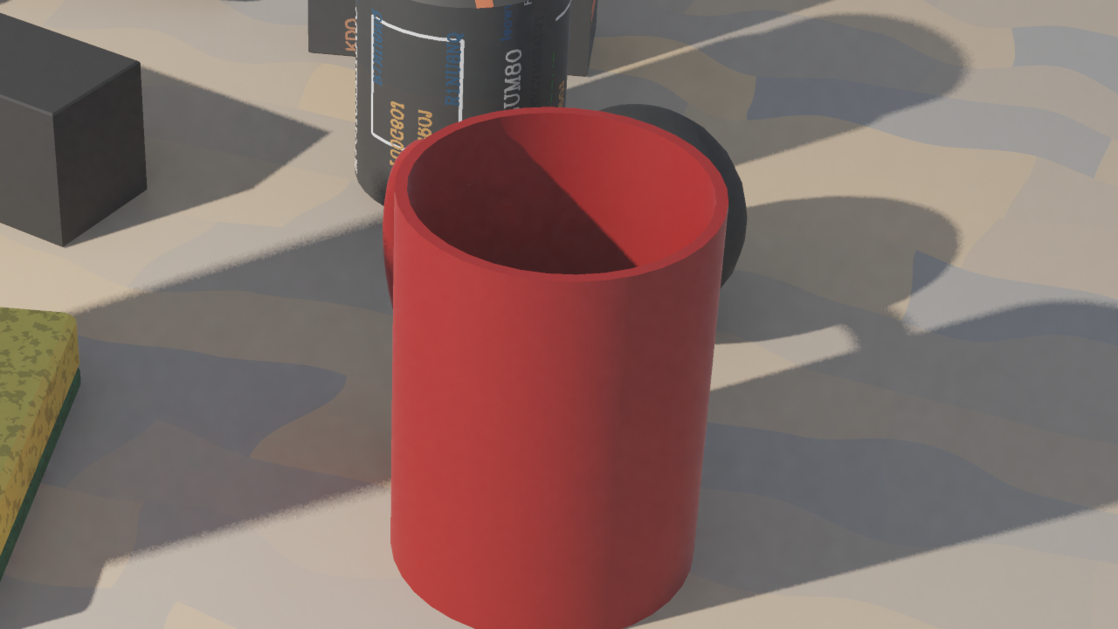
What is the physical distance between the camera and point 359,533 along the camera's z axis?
2.183ft

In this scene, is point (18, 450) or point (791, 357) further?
point (791, 357)

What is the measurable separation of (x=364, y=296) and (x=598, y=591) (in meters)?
0.166

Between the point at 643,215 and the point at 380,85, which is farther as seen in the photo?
the point at 380,85

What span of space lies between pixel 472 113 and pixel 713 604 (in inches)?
7.46

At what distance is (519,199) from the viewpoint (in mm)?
649

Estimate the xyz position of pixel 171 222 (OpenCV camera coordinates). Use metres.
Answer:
(-0.122, -0.029, 0.788)

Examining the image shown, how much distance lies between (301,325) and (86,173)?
0.087 m

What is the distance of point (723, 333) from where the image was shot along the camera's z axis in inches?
29.58

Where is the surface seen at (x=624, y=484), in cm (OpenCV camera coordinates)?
(1.6, 4.1, 61.0)

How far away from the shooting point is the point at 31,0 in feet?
2.978

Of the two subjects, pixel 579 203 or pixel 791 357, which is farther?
pixel 791 357

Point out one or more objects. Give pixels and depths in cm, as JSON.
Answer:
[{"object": "mug", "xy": [550, 368], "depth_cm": 58.6}]

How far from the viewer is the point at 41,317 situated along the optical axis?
0.699m

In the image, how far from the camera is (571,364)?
1.920ft

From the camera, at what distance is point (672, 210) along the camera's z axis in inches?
25.05

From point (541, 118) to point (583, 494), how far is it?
0.324ft

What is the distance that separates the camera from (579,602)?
0.627 m
